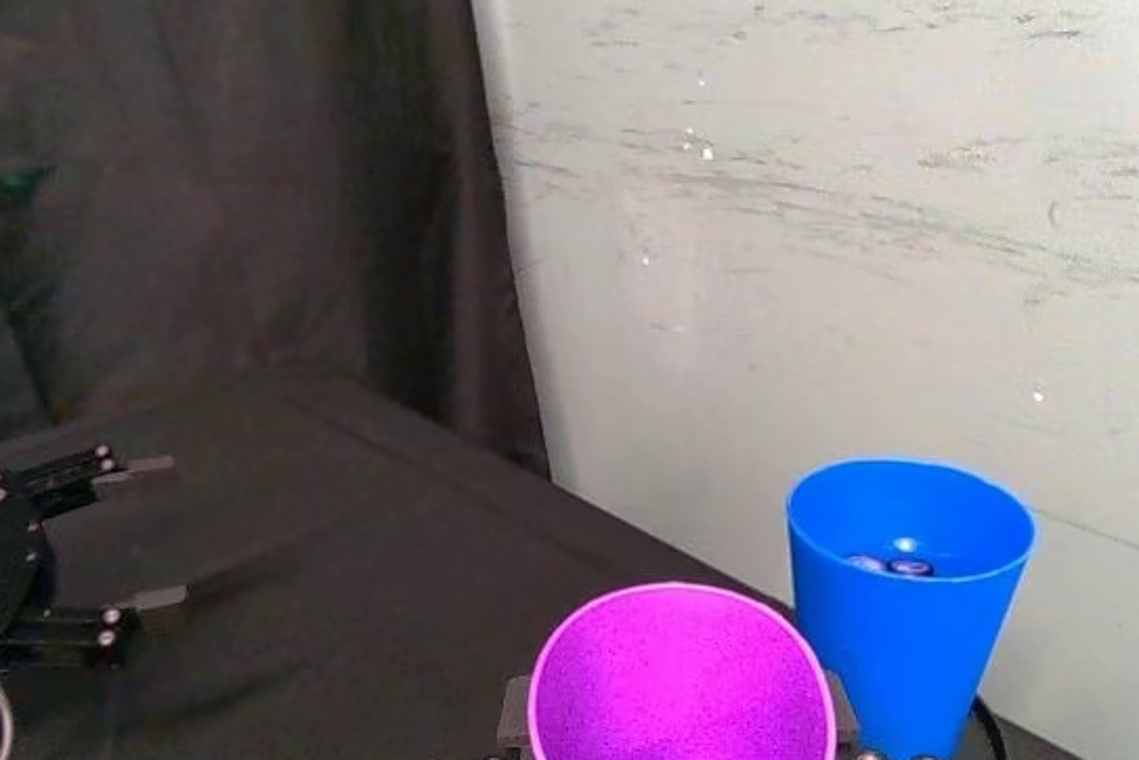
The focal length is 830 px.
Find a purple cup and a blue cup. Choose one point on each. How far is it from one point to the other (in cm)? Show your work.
Purple cup: pixel (678, 708), depth ≈ 16.9 cm
Blue cup: pixel (905, 639), depth ≈ 20.2 cm
Difference across the image ≈ 5.9 cm
Depth difference = 20.2 − 16.9 = 3.3 cm
Distance = √(difference across the image² + depth difference²) = √(5.9² + 3.3²) = 6.8 cm
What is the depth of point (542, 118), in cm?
89.6
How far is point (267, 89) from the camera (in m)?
0.765
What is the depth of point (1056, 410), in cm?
58.1
